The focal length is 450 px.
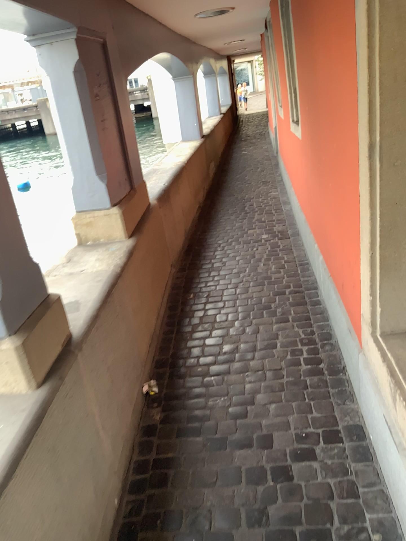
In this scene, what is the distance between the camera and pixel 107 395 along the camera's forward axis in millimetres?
1851

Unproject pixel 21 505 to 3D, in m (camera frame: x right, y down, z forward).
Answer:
(-0.45, 0.59, 1.12)

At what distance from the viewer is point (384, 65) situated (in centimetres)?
134

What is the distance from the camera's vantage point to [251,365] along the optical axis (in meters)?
2.47

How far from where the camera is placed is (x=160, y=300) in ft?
10.4

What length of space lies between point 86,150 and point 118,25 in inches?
46.4

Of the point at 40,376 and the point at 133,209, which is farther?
the point at 133,209

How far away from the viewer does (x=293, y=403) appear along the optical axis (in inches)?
84.2

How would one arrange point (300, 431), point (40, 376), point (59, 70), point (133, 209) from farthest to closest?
point (133, 209)
point (59, 70)
point (300, 431)
point (40, 376)

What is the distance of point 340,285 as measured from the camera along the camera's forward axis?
2.22 metres

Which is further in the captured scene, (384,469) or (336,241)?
(336,241)

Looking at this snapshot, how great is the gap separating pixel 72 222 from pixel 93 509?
162 cm

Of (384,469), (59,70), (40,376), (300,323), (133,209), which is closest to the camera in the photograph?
(40,376)

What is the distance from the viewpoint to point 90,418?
165 centimetres

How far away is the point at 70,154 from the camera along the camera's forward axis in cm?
251

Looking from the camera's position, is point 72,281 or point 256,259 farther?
point 256,259

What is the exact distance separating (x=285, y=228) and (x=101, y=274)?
8.71ft

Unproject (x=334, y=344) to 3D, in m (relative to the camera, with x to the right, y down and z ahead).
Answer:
(0.73, 0.44, 2.51)

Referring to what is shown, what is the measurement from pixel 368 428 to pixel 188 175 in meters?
3.56

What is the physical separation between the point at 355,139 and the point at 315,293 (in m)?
1.60

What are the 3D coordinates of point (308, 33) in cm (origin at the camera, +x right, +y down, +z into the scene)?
(54, -118, 230)

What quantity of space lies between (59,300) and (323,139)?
1.49 metres

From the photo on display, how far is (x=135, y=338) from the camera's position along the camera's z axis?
242 cm
